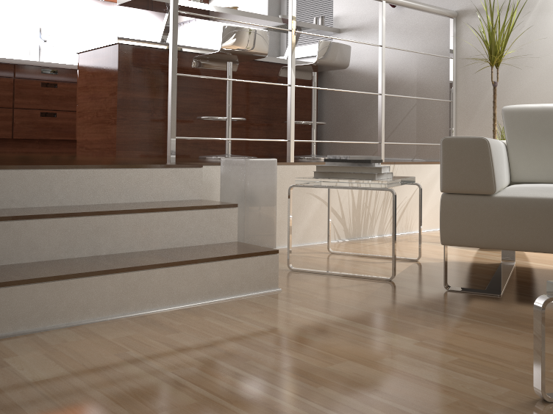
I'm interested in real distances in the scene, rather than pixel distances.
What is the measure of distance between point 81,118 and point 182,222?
8.07 feet

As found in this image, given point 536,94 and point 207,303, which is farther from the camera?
point 536,94

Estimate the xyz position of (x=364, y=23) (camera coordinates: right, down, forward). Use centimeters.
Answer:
(70, -145, 500)

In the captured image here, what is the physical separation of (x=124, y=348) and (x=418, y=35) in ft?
11.9

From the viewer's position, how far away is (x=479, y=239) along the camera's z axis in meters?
2.31

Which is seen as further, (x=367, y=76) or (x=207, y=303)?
(x=367, y=76)

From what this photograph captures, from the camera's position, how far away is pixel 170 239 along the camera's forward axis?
240 cm

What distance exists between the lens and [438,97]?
4.54m

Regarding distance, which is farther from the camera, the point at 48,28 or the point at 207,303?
the point at 48,28

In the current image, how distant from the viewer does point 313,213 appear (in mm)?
3590

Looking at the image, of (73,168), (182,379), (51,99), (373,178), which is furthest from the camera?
(51,99)

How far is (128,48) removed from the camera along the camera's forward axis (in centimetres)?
414

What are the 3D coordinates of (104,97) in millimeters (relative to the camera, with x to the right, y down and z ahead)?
(-1168, -736, 4262)

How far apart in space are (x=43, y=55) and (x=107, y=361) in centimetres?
494

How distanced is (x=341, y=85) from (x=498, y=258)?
7.81ft

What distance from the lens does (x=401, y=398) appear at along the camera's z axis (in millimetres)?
1437

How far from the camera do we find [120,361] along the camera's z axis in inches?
63.6

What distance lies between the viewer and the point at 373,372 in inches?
62.7

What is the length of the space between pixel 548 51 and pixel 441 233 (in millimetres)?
2180

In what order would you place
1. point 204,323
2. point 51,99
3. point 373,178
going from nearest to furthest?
point 204,323 < point 373,178 < point 51,99

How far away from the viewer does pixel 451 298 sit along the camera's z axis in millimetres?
2384

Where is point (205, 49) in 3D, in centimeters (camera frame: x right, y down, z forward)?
(-51, -113, 452)

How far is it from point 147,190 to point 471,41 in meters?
2.73
